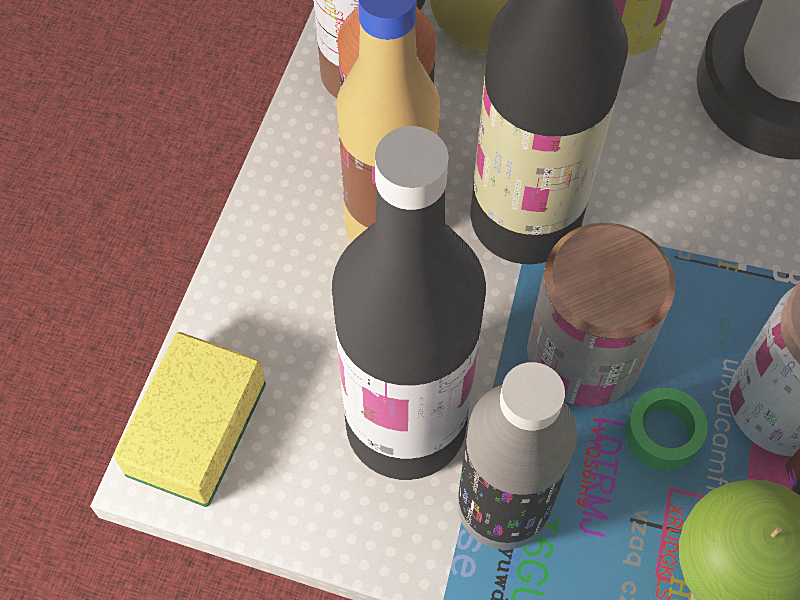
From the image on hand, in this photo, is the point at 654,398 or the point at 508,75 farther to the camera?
the point at 654,398

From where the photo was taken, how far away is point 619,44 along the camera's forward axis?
0.65 meters

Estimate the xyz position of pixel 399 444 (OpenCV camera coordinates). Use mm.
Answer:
(0, 82, 693)

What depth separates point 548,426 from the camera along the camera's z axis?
23.38 inches

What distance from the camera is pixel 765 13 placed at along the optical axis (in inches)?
31.62

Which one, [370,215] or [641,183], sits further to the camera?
[641,183]

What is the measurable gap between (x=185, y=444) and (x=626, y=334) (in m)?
0.27

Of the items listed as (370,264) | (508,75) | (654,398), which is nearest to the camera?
(370,264)

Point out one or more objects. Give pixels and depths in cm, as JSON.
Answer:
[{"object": "bottle", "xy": [516, 457], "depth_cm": 60.5}]

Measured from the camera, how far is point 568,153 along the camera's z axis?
0.70m

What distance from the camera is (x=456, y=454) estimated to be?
756 millimetres

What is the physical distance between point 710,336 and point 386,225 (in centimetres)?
34.1

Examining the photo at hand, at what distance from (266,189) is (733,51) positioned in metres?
0.34

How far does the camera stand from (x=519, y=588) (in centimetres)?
71.8

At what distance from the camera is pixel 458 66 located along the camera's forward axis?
2.922 feet

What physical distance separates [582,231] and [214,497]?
0.898 feet

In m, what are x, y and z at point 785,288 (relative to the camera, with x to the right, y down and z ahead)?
(0.255, -0.008, 0.807)

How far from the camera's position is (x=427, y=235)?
529 millimetres
